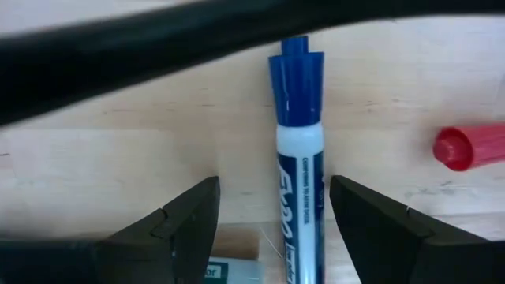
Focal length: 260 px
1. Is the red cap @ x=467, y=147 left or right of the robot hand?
Right.
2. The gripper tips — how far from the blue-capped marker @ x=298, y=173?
2.1 cm.
